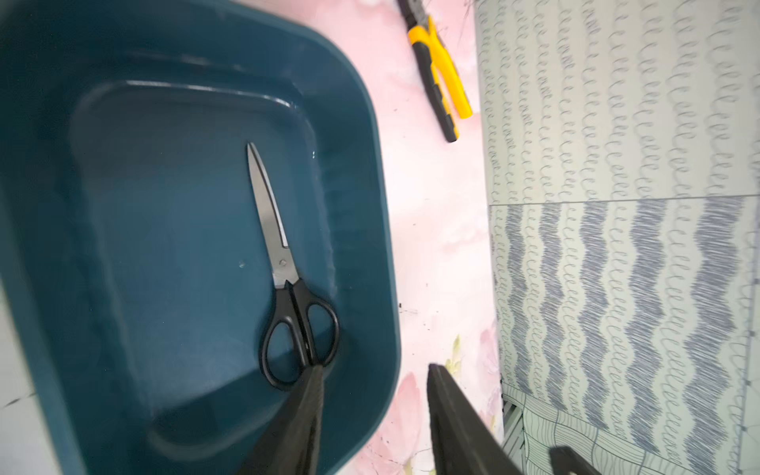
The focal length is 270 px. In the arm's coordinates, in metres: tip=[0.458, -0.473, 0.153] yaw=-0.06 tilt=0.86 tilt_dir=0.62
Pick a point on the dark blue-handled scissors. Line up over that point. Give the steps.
Dark blue-handled scissors: at (294, 297)
Where the gripper would land: (258, 313)
Gap right in the picture ≈ 0.023 m
Gap up in the picture ≈ 0.008 m
Picture right, in the arm's axes = (cos(yaw), sin(yaw)) = (cos(-0.06), sin(-0.06)) = (0.998, -0.060)
Picture up, in the arm's axes = (-sin(yaw), cos(yaw)) = (0.060, 0.998)
Move = gap right * picture right + gap up * picture up = 0.023 * (0.998, -0.060) + 0.008 * (0.060, 0.998) = (0.023, 0.007) m
Target = tip + move = (0.458, -0.473) + (0.023, 0.007) = (0.481, -0.466) m
Distance to move = sqrt(0.023^2 + 0.007^2) = 0.024 m
Lined up before the move (within 0.02 m)? 0.024 >= 0.02, so no
